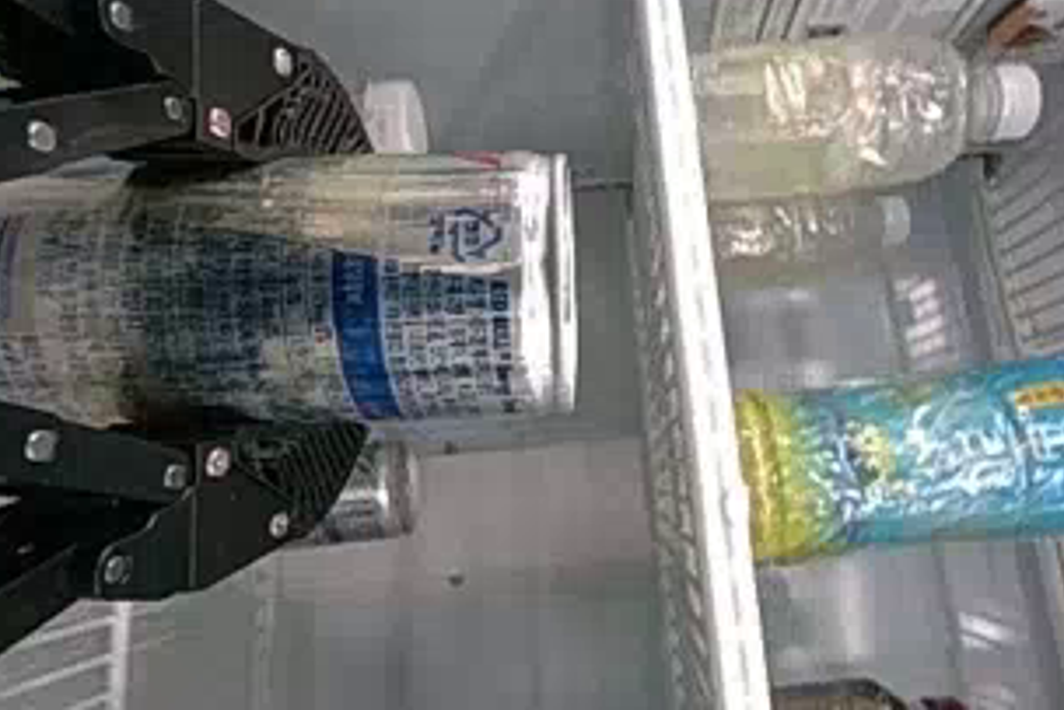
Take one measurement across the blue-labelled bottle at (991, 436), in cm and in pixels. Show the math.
Actual size ≈ 5.8 cm
Edge pixels: (984, 373), (1002, 532)
Apparent size = sqrt((1002 - 984)^2 + (532 - 373)^2) = 160 px
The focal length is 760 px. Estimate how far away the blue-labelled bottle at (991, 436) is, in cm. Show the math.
Depth = focal length * actual size / apparent size = 760 * 5.8 / 160 = 27.6 cm
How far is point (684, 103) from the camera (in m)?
0.25
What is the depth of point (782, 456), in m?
0.27
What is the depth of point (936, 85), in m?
0.29
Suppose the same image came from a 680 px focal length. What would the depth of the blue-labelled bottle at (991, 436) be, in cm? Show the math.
Depth = focal length * actual size / apparent size = 680 * 5.8 / 160 = 24.6 cm
